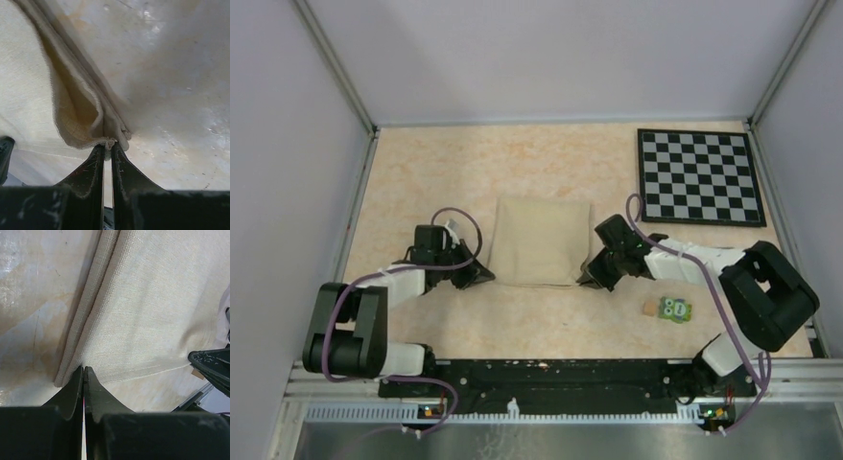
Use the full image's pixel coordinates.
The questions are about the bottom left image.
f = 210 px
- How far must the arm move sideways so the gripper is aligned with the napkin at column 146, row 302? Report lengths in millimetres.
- right 52 mm
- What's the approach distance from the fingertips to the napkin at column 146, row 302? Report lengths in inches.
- 2.3 in
